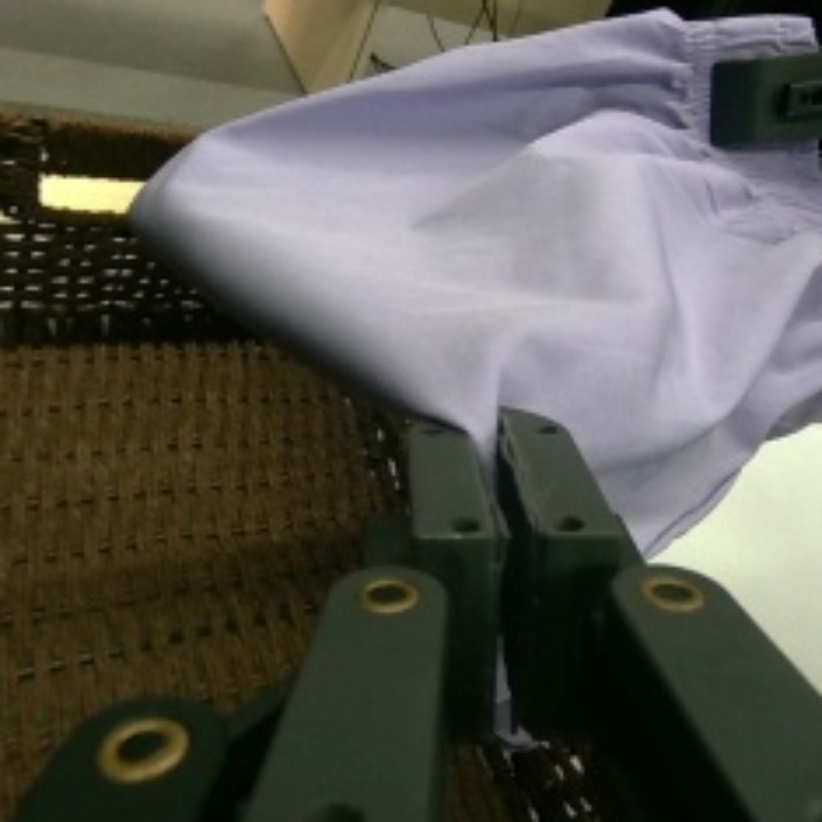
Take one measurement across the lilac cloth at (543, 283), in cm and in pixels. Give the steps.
Actual size ≈ 12.8 cm
Opposite edges: (441, 58), (661, 543)
Size in the image = √((661 - 441)² + (543 - 58)²) = 533 px
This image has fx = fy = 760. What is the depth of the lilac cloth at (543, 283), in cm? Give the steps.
Depth = focal length · actual size / size in the image = 760 · 12.8 / 533 = 18.3 cm
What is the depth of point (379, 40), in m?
2.30
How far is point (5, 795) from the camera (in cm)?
25.9
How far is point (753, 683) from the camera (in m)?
0.06
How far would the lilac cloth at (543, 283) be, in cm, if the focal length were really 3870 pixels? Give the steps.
Depth = focal length · actual size / size in the image = 3870 · 12.8 / 533 = 92.9 cm
